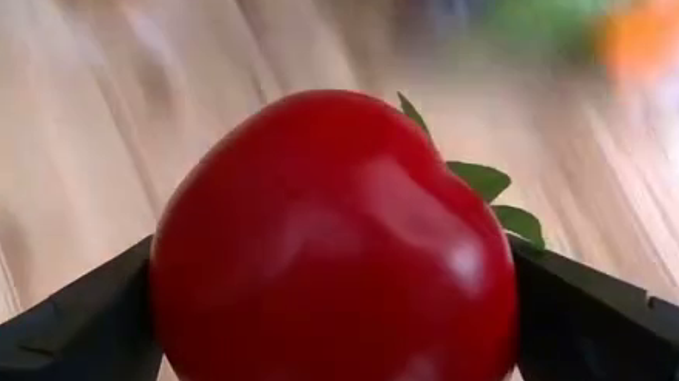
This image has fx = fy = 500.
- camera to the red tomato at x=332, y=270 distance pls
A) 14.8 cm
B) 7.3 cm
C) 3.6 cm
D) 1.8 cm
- B
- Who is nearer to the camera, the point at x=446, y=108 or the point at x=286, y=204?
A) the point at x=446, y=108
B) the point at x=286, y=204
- B
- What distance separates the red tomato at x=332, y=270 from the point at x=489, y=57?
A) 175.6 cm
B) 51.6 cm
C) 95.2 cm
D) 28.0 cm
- D
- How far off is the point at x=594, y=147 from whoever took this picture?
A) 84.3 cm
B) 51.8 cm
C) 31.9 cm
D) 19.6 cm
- C
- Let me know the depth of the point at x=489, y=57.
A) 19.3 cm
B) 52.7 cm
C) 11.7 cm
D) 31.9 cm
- D
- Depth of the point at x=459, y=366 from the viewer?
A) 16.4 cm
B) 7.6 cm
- B
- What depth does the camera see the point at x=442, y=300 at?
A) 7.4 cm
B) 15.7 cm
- A
